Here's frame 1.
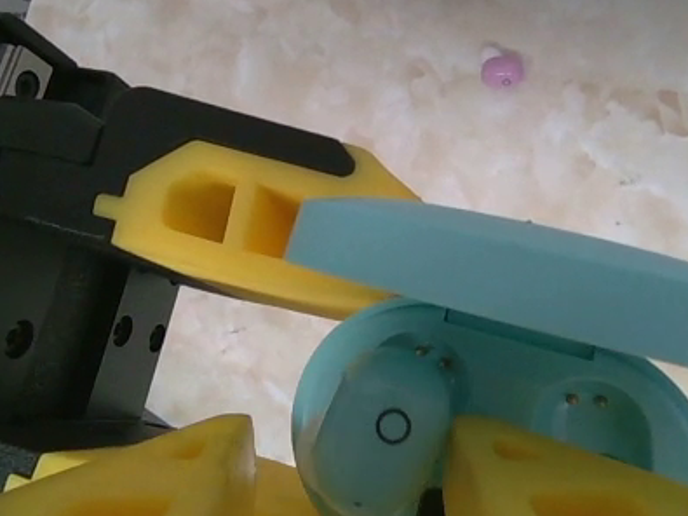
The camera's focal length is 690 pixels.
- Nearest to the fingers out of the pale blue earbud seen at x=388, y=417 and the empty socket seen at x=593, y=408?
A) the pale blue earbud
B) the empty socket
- A
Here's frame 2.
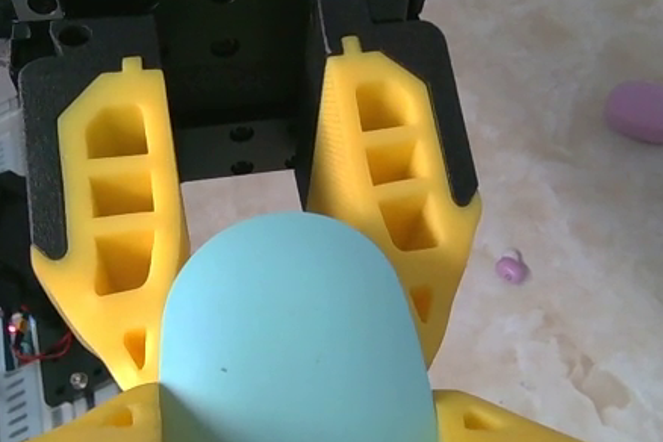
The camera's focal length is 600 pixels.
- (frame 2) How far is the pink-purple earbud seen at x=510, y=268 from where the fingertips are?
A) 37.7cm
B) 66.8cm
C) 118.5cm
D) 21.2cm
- A
